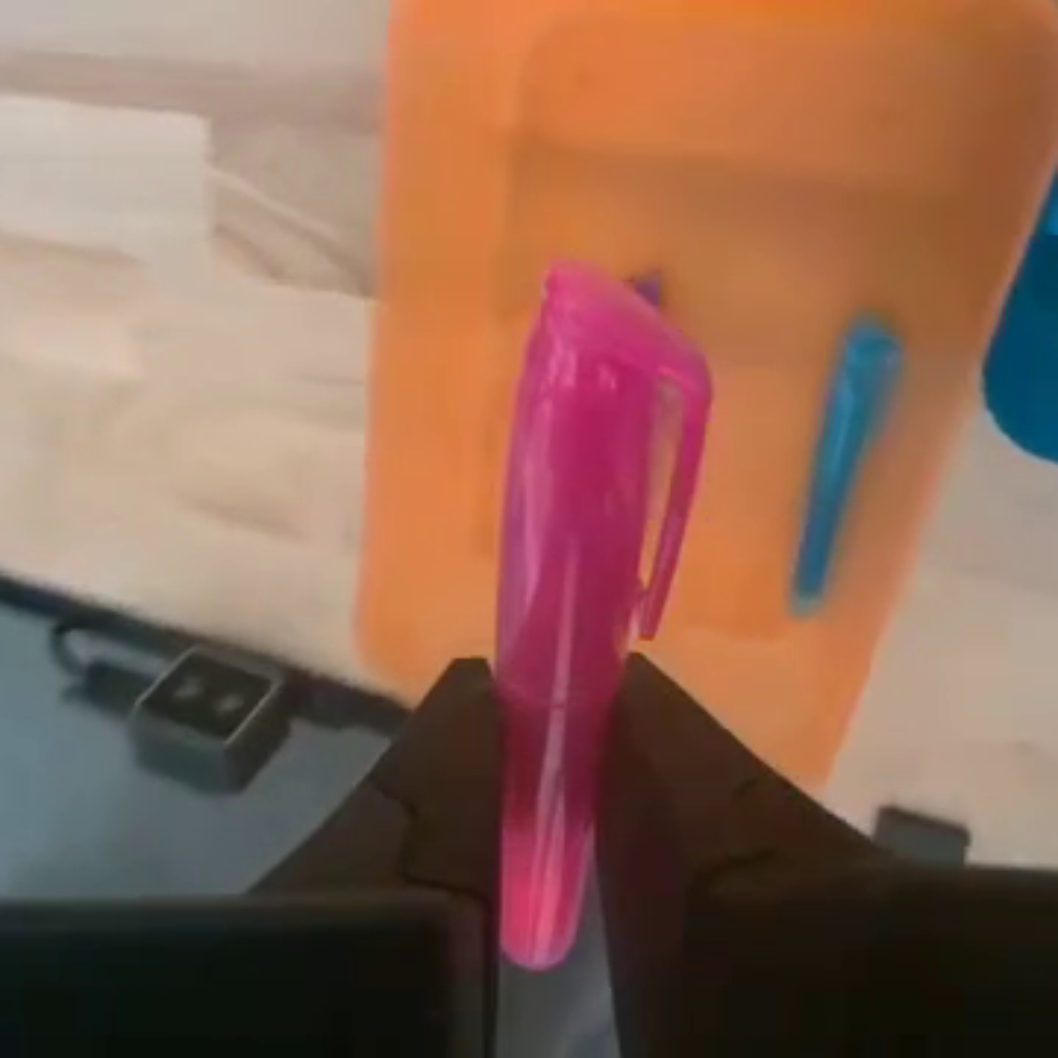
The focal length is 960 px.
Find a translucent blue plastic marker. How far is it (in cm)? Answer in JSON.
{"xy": [868, 357], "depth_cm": 24.1}
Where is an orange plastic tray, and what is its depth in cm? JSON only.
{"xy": [789, 151], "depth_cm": 23.3}
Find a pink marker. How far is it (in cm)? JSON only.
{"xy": [612, 386], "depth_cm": 7.3}
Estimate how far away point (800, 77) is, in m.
0.225
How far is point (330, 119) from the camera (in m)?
0.274
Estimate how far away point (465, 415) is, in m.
0.298
